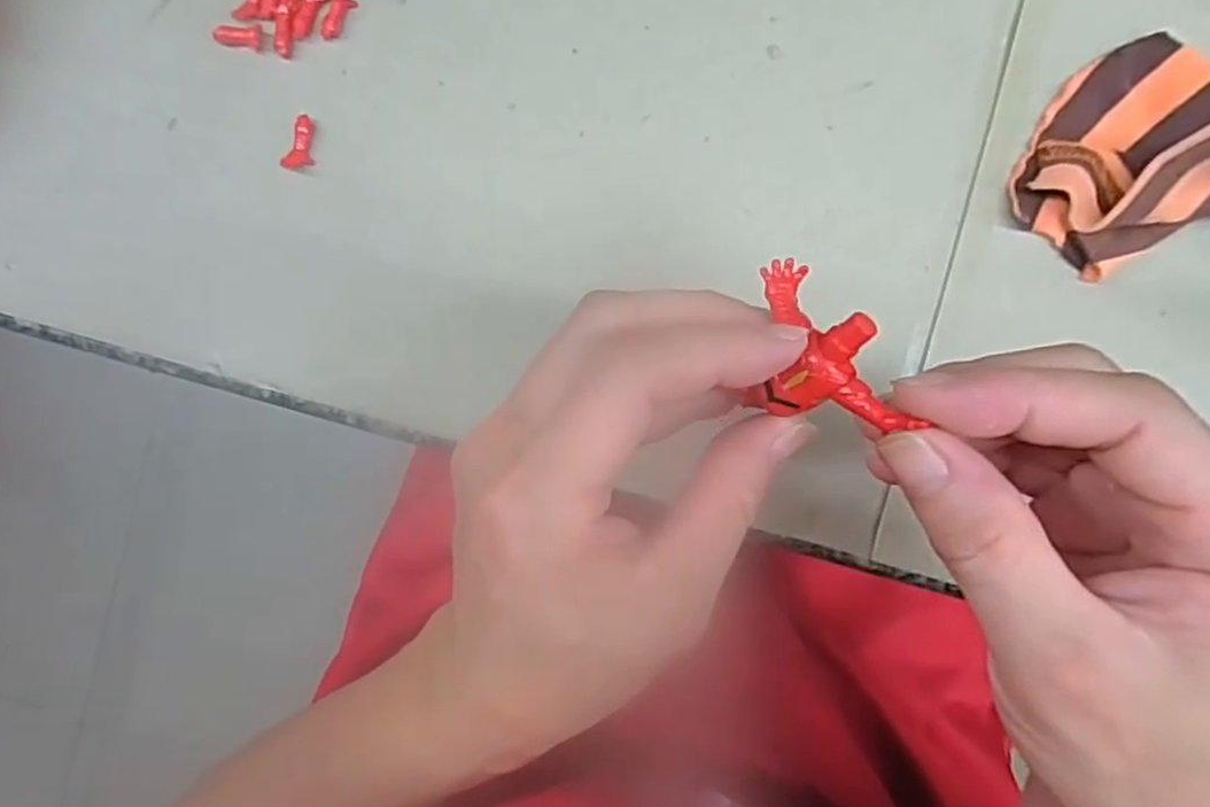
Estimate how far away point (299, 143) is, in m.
0.301
